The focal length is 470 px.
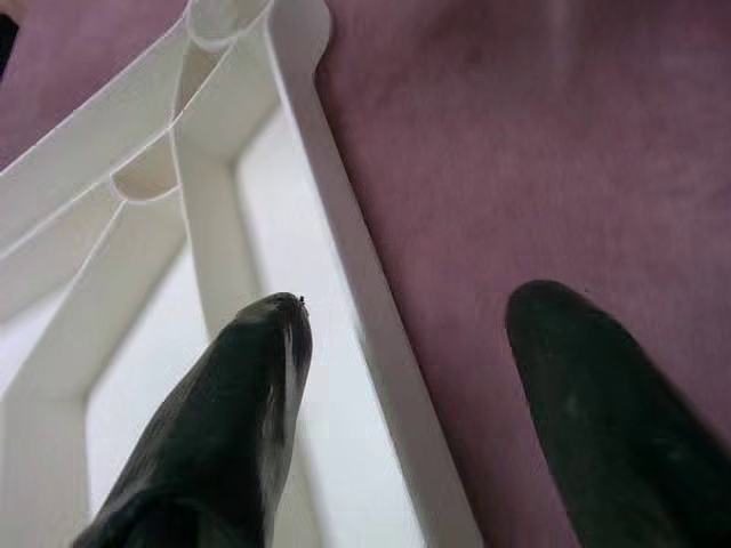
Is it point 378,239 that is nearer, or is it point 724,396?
point 724,396

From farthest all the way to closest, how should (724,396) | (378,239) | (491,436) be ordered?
(378,239) → (491,436) → (724,396)

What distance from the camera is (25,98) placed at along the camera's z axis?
0.366 meters

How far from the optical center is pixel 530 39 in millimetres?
171

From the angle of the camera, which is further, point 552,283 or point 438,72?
point 438,72

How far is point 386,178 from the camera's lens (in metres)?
0.183

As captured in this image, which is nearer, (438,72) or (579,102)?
(579,102)

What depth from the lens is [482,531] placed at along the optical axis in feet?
0.430

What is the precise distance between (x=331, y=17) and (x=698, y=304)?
20.0 centimetres

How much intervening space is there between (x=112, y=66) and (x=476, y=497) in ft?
1.133

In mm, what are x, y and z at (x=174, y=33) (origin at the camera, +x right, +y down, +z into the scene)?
(-86, -107, 201)

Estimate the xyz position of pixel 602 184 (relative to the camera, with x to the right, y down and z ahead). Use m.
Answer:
(0.075, -0.028, 0.144)

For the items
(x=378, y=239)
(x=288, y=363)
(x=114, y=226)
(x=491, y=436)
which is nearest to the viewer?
(x=288, y=363)

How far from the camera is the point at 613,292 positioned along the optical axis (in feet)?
0.440

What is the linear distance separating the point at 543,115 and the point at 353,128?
7.8 cm

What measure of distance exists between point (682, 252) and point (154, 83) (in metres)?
0.222

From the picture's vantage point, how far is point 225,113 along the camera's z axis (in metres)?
0.206

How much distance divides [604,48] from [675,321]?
97 millimetres

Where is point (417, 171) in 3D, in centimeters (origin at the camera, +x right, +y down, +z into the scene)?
(1.9, -3.9, 17.7)

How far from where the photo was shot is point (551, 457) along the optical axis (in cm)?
7.4

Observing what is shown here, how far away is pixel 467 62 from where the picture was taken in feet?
0.592

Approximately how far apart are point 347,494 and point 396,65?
6.72 inches

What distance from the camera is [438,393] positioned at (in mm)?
150
